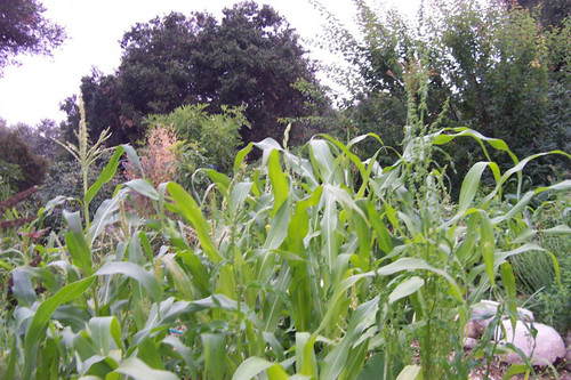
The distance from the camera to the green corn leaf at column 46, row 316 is 247.2 centimetres.
